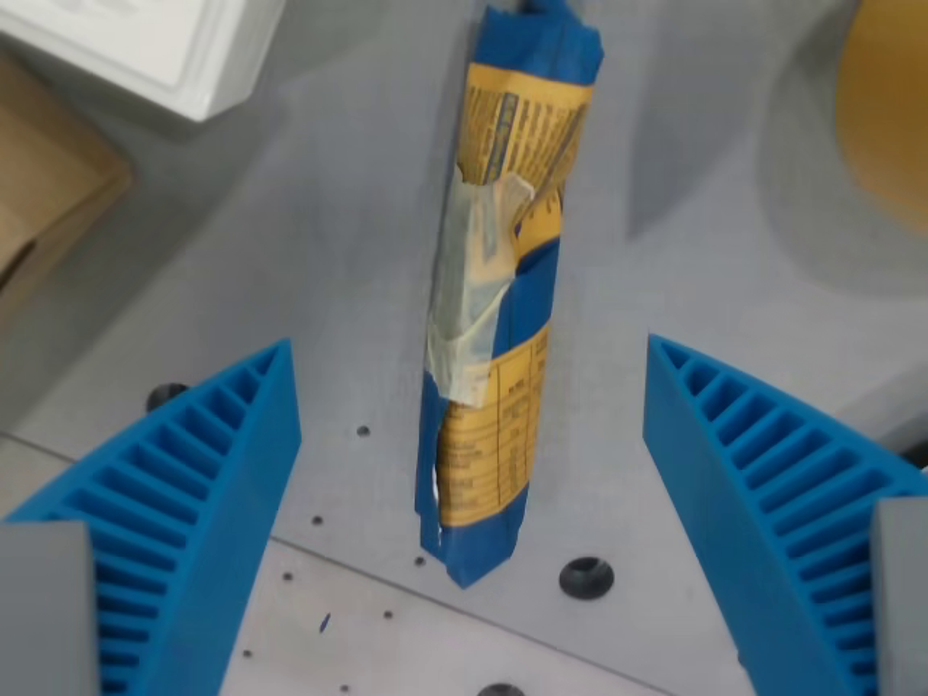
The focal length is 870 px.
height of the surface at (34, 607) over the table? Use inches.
6.4
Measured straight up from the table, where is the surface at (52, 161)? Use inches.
1.3
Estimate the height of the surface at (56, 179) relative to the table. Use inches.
1.5
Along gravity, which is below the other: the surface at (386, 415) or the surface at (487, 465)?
surface at (386, 415)
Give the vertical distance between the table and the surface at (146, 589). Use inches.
5.9
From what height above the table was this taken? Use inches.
9.0
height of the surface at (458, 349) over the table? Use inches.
1.4
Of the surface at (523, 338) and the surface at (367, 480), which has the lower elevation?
surface at (367, 480)
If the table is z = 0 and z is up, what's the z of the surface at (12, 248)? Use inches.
2.3
